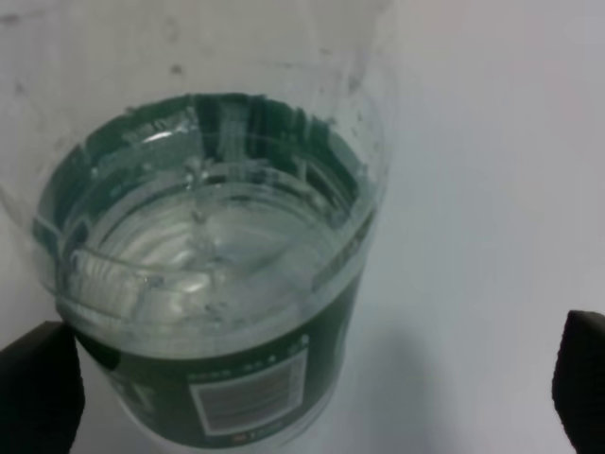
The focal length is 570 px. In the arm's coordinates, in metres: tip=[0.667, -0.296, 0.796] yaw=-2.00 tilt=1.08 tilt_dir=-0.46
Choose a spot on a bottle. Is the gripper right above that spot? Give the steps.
Bottle: pixel (237, 373)
Spot straight below the gripper: (322, 376)
Offset right in the image ≈ -0.016 m
Offset up in the image ≈ -0.011 m
Image right, in the arm's axes = (cos(yaw), sin(yaw)) = (cos(-2.00), sin(-2.00)) = (-0.416, -0.909)
Image up, in the arm's axes = (-sin(yaw), cos(yaw)) = (0.909, -0.416)
Move = offset right × image right + offset up × image up = -0.016 × (-0.416, -0.909) + (-0.011) × (0.909, -0.416) = (-0.003, 0.019) m
New position = tip + move = (0.667, -0.296) + (-0.003, 0.019) = (0.664, -0.277) m
Length of the move = √((-0.003)² + 0.019²) = 0.019 m
Lined up (within 0.02 m)? 0.019 < 0.02, so yes
